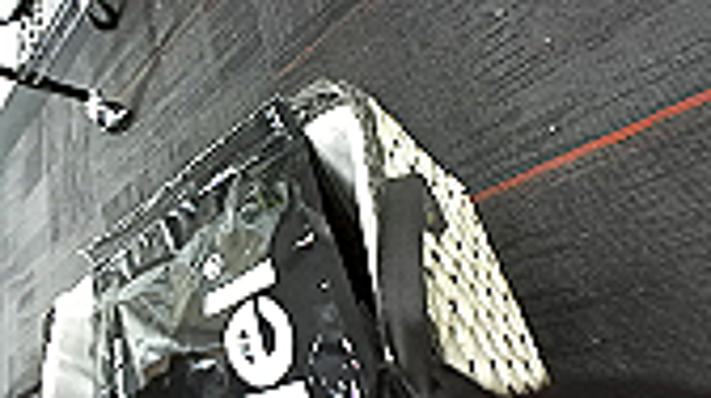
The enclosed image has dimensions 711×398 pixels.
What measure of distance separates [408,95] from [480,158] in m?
0.13

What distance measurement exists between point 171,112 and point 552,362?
80.3 centimetres

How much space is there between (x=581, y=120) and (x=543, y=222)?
103 mm

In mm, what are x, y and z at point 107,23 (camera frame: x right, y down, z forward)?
(-651, -492, 1008)

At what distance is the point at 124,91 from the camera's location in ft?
3.08

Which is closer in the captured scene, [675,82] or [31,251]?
[675,82]

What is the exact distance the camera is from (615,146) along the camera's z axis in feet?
1.09

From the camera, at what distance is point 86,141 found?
1.05 meters

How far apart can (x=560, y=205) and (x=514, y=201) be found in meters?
0.04

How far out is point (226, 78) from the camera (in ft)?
2.27

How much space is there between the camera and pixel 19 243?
1316mm

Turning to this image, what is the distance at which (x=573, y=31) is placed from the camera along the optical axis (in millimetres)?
363

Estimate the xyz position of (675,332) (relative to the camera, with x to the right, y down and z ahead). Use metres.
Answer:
(0.266, 0.105, 0.295)

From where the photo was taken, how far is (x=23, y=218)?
1318 millimetres

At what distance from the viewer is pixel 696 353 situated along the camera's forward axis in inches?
11.29

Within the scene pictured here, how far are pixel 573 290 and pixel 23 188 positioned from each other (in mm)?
1741

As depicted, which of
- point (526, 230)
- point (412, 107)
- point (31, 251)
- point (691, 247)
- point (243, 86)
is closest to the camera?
point (691, 247)

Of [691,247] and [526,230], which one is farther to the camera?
[526,230]

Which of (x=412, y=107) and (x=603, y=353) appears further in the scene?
(x=412, y=107)

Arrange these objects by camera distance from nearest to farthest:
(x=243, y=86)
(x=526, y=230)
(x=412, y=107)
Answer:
(x=526, y=230), (x=412, y=107), (x=243, y=86)

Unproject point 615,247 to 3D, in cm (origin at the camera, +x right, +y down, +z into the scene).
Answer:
(23.9, 4.0, 32.4)

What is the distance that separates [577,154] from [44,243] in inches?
56.57

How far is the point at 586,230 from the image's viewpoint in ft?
1.11
